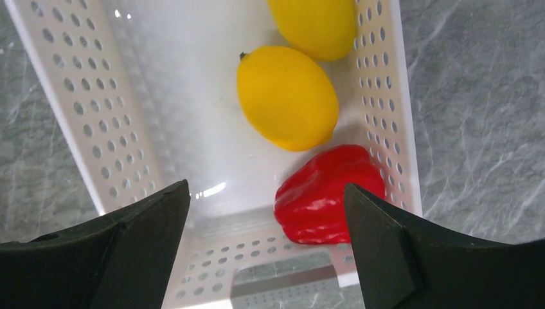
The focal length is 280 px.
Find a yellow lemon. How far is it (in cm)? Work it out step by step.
Pixel: (285, 87)
Edges: (270, 46), (305, 149)
Size in pixels = sqrt((305 - 270)^2 + (149 - 46)^2) = 109 px
Actual size ≈ 7.9 cm
Distance from the camera = focal length * actual size / size in pixels = 280 * 7.9 / 109 = 20.3 cm
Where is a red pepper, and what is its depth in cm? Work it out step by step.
Pixel: (309, 203)
Edges: (287, 236), (372, 165)
Size in pixels = sqrt((372 - 287)^2 + (236 - 165)^2) = 111 px
Actual size ≈ 8.8 cm
Distance from the camera = focal length * actual size / size in pixels = 280 * 8.8 / 111 = 22.2 cm
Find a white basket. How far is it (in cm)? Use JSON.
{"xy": [121, 51], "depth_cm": 23.2}
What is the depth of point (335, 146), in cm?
25.4
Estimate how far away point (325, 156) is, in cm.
22.8
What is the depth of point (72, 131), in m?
0.168
